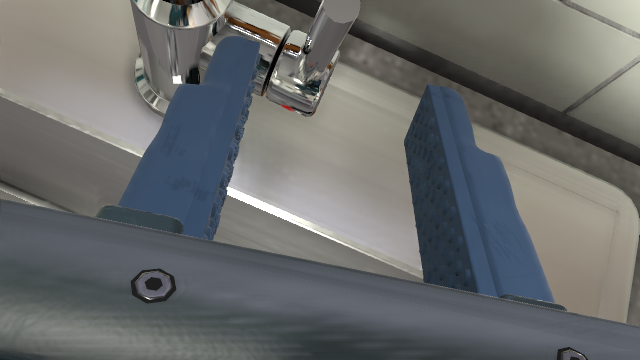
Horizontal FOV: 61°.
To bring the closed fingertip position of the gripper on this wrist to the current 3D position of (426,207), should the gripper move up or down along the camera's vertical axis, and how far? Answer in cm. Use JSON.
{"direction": "down", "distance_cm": 3.0}

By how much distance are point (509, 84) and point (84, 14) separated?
24.8 cm

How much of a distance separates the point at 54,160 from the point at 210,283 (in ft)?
1.005

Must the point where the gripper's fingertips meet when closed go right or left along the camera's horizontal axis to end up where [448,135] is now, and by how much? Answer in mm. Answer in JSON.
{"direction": "right", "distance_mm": 26}

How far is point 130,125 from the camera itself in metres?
0.275

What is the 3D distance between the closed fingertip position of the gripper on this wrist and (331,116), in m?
0.149

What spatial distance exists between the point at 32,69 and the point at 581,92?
0.301 metres

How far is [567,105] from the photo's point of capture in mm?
332

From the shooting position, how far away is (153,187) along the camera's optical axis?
8.9 cm

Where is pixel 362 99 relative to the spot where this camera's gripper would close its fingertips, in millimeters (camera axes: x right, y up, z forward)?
(19, 22, 156)

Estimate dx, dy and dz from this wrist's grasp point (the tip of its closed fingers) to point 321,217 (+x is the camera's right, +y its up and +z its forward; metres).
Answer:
(-0.004, -0.043, 0.128)

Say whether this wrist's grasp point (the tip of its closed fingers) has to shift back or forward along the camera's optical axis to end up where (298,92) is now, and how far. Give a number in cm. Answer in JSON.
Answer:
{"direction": "forward", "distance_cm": 8.2}

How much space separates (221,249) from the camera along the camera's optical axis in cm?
6.6

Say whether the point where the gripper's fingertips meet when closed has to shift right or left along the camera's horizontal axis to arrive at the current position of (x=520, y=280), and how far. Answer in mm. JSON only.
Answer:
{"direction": "right", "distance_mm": 30}

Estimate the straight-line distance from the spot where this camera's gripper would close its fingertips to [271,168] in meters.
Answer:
0.136

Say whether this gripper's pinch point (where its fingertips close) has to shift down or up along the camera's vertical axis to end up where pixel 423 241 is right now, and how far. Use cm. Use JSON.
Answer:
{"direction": "down", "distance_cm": 3.8}

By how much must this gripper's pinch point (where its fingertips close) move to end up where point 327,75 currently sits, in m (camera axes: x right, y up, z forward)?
(-0.001, 0.021, 0.080)

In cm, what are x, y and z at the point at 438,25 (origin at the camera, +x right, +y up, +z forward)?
(6.8, 8.9, 31.2)

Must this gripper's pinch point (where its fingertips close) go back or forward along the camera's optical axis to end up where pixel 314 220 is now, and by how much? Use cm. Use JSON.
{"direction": "forward", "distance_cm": 12.7}

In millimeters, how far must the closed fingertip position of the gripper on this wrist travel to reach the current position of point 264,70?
88
